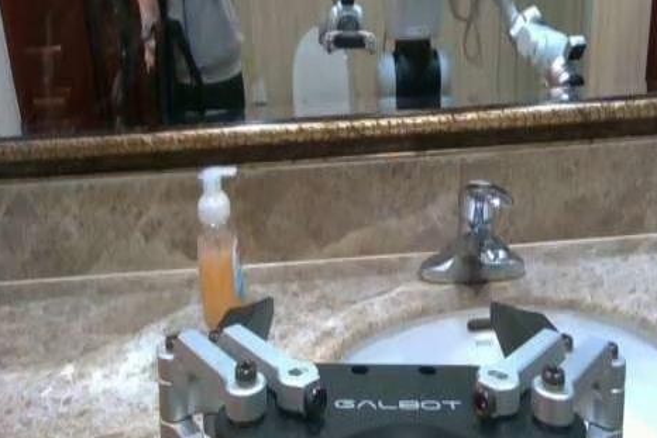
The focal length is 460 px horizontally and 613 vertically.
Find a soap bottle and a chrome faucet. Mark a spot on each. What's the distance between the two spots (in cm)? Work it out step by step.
Soap bottle: at (219, 248), depth ≈ 55.9 cm
Chrome faucet: at (474, 235), depth ≈ 65.2 cm
Offset across the image ≈ 33.4 cm
Depth offset = 65.2 - 55.9 = 9.3 cm
Total distance = √(offset across the image² + depth offset²) = √(33.4² + 9.3²) = 34.7 cm
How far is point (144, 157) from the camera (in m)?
0.633
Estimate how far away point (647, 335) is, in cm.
56.5
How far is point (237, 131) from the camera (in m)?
0.636
